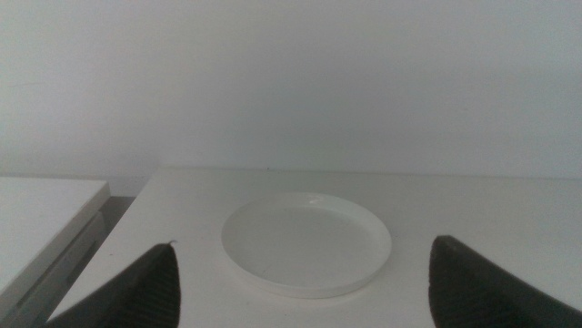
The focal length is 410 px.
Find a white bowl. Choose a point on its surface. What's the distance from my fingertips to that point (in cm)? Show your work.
Where the fingertips would meet: pixel (304, 271), depth ≈ 11.9 cm
White bowl: pixel (306, 241), depth ≈ 48.1 cm
Ahead = object depth - fingertip depth = 48.1 - 11.9 = 36.2 cm
Right of the fingertips ≈ 1.4 cm
Down from the fingertips ≈ 6.0 cm
Total distance = √(ahead² + right² + down²) = √(36.2² + 1.4² + 6.0²) = 36.7 cm
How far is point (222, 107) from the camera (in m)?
0.62
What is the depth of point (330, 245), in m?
0.47
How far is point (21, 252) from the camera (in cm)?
45.6
